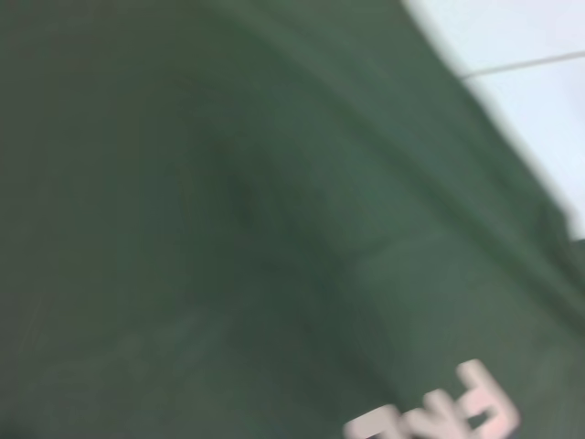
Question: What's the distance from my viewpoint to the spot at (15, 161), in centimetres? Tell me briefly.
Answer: The camera is separated from the spot at (15, 161) by 32.3 centimetres.

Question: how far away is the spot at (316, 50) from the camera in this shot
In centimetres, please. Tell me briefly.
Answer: Relative to the camera, the spot at (316, 50) sits at a depth of 46.7 centimetres.

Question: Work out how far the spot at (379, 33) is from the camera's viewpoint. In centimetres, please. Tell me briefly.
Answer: The spot at (379, 33) sits 51.3 centimetres from the camera.

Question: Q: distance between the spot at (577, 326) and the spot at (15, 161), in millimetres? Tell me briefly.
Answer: The distance separating the spot at (577, 326) and the spot at (15, 161) is roughly 390 millimetres.

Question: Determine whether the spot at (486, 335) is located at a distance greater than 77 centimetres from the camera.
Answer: no

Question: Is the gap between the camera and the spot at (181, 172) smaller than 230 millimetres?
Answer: no

